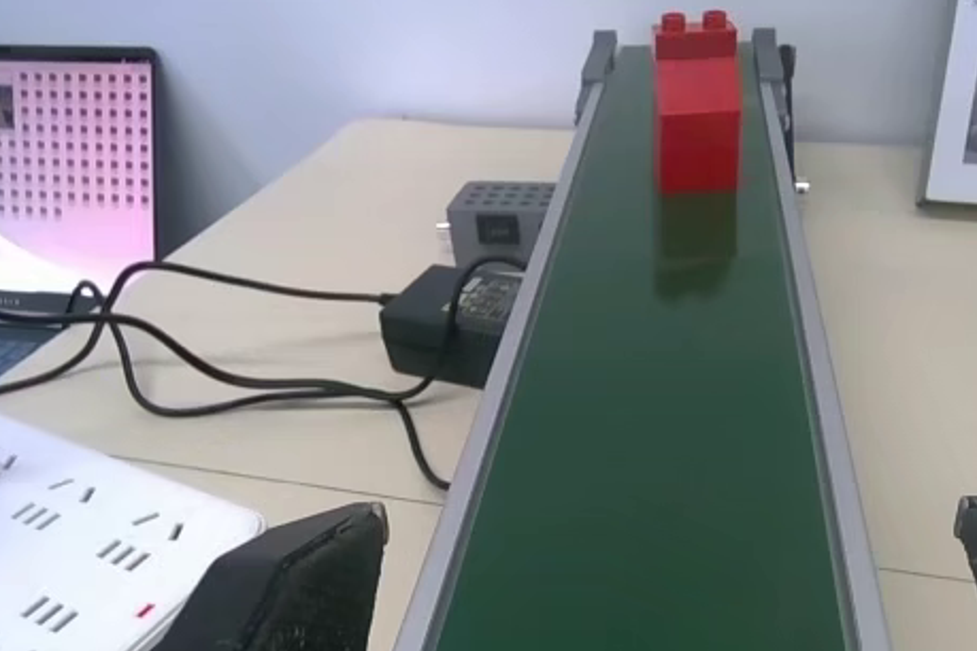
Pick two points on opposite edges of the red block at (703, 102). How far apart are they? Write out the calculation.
Real size: about 3.3 cm
Edges: (656, 102), (741, 102)
Size in the image = 741 - 656 = 85 px
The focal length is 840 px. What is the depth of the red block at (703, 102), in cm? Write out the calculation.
Distance from the camera = focal length * real size / size in the image = 840 * 3.3 / 85 = 32.6 cm
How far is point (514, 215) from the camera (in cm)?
43.2
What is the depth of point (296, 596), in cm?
7.4
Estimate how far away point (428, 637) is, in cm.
16.1
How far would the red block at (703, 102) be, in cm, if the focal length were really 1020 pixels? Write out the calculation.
Distance from the camera = focal length * real size / size in the image = 1020 * 3.3 / 85 = 39.6 cm
